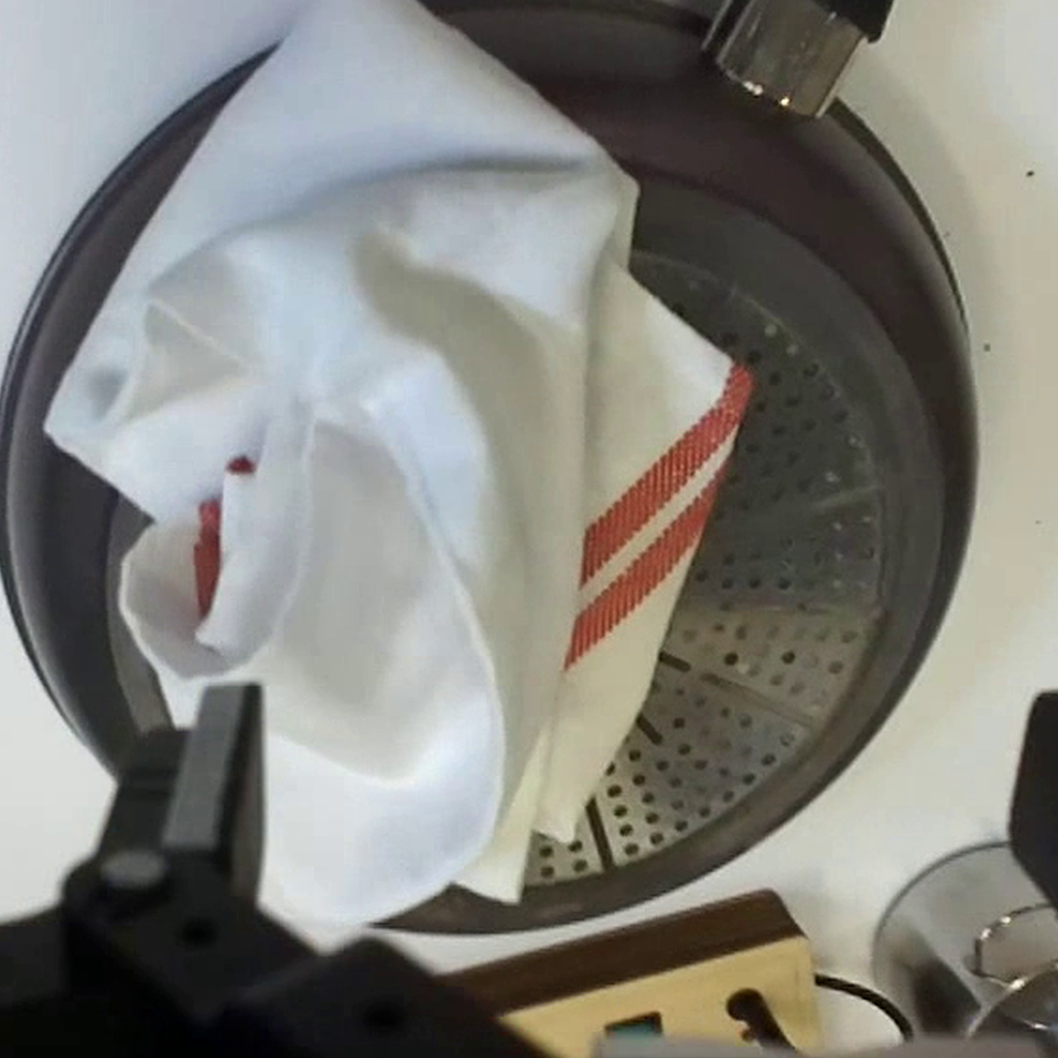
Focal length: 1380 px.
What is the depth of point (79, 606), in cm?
40.4
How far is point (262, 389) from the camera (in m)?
0.330
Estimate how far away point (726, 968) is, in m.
0.530
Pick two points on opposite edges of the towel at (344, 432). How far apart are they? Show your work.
Actual size ≈ 16.8 cm
Opposite edges: (115, 282), (662, 640)
Apparent size = √((662 - 115)² + (640 - 282)²) = 654 px
